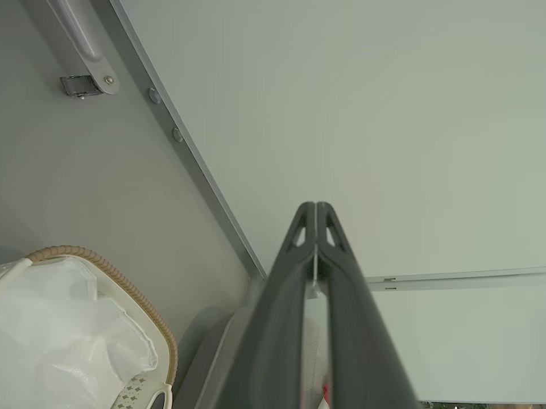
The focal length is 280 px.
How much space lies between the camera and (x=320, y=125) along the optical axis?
0.582m

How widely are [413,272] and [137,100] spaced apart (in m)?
0.862

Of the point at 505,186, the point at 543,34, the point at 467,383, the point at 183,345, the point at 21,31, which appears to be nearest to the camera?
the point at 543,34

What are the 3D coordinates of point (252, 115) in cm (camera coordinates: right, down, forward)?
(-4.2, -19.6, 60.9)

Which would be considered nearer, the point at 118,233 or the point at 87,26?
the point at 87,26

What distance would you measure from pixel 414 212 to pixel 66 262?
0.677 metres

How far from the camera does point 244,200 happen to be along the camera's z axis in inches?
30.15

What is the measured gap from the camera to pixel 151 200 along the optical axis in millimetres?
661

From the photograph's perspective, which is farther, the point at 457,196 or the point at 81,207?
the point at 457,196

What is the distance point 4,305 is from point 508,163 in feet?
2.809

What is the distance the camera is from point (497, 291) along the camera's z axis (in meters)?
0.751

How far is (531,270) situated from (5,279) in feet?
3.444

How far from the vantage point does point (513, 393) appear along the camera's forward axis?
1.082 metres

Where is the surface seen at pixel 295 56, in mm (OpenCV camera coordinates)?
(43, -282, 511)

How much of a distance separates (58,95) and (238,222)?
1.592 ft

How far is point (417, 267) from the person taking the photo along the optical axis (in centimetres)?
76.9

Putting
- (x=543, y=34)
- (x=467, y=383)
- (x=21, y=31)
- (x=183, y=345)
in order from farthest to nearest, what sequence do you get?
(x=467, y=383) → (x=183, y=345) → (x=21, y=31) → (x=543, y=34)

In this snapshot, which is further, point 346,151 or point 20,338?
point 346,151

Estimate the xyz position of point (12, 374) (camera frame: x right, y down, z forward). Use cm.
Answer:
(-31.8, 20.8, 35.7)

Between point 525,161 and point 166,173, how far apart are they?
2.663ft

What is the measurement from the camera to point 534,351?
880mm

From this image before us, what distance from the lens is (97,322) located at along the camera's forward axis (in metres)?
0.443

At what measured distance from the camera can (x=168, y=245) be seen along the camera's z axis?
0.690 m
